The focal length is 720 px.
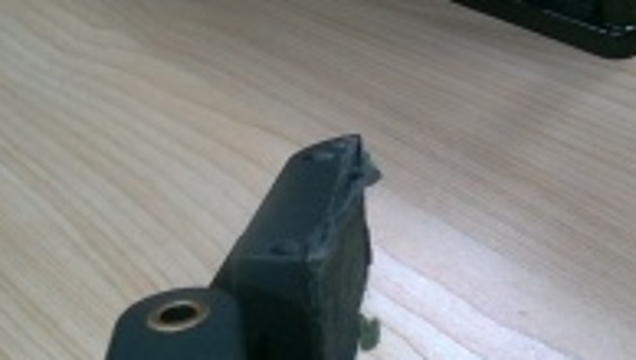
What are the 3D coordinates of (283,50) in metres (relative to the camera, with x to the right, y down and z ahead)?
(-0.013, -0.055, 0.308)

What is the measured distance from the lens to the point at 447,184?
0.24 meters

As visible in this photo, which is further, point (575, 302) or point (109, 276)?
point (109, 276)

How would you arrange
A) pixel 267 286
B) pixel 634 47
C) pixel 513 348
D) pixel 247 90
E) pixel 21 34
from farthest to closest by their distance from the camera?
pixel 21 34 → pixel 247 90 → pixel 634 47 → pixel 513 348 → pixel 267 286

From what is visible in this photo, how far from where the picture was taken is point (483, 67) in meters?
0.27

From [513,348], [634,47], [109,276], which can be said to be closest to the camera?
[513,348]

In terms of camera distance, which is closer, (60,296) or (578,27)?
(578,27)

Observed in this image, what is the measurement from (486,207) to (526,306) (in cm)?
3.8

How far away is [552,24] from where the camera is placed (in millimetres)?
258

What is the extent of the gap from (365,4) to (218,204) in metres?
0.11

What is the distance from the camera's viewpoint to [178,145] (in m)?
0.29

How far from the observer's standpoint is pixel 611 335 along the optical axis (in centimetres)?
19.3

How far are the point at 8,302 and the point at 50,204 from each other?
0.04 meters

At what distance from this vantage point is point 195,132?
0.974ft

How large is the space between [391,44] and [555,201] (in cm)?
10.3

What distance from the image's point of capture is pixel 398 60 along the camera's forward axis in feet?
0.93

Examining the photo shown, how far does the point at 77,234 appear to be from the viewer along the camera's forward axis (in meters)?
0.28

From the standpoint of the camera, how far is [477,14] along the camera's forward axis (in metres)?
0.28

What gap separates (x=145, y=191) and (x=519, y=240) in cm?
14.4

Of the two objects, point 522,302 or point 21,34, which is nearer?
point 522,302

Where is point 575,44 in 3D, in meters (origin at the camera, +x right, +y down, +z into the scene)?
(0.097, -0.052, 0.256)

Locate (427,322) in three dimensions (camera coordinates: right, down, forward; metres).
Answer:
(0.034, 0.043, 0.215)

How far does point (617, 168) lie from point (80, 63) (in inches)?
9.61
